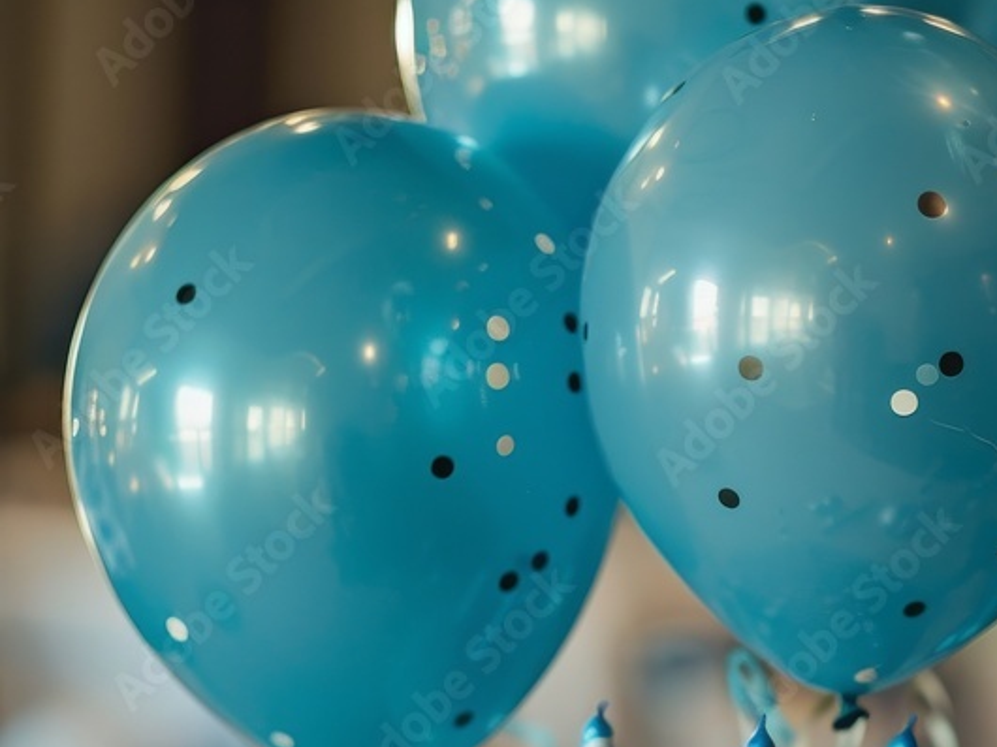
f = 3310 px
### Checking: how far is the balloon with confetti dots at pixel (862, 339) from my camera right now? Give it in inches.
The balloon with confetti dots at pixel (862, 339) sits about 33.4 inches away.

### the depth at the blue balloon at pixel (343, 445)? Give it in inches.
35.5 inches from the camera.

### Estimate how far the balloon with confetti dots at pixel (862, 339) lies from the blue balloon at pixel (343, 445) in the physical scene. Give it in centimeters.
approx 15.0 centimeters

